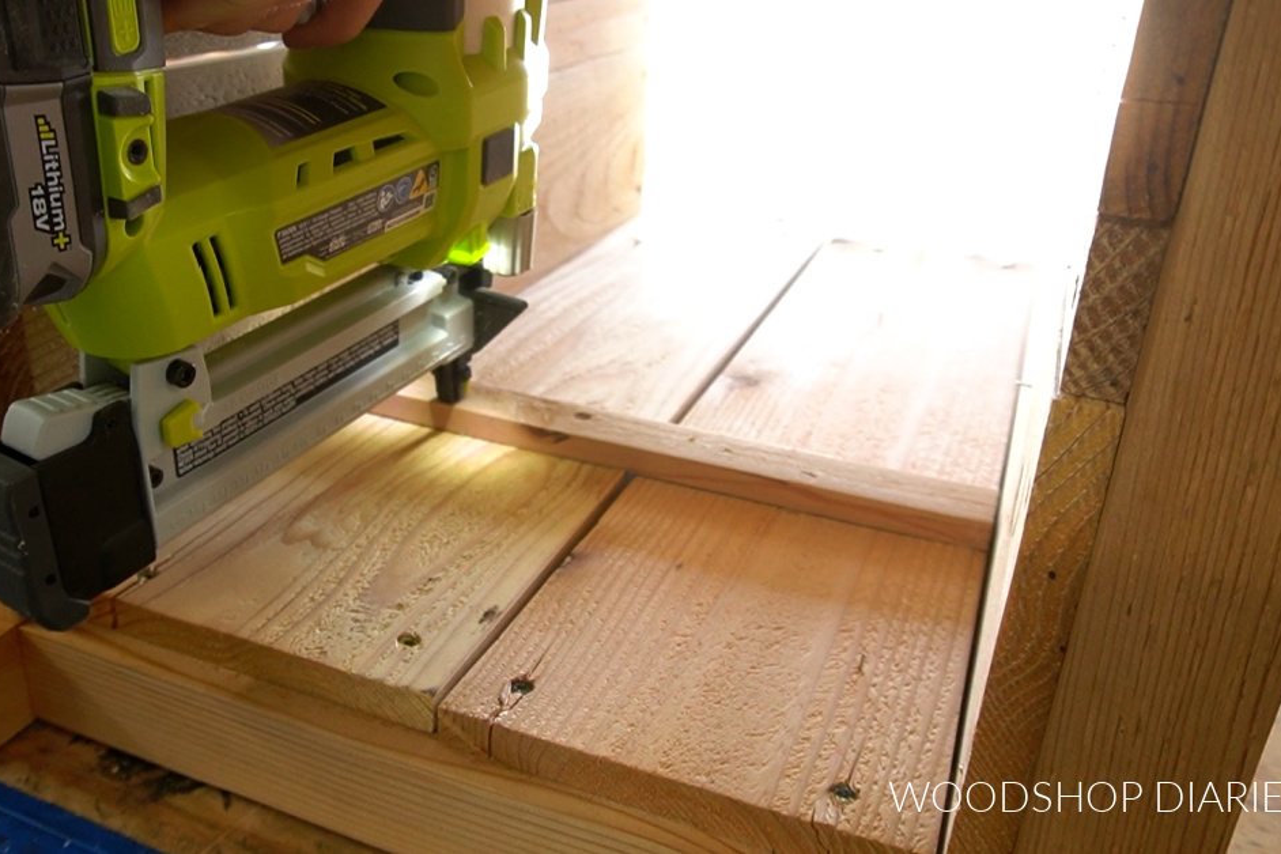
range to the warning label on tool at 286,399 (meters) = 0.55
the warning label on tool at 286,399 tip-to-tip length (meters) = 0.10
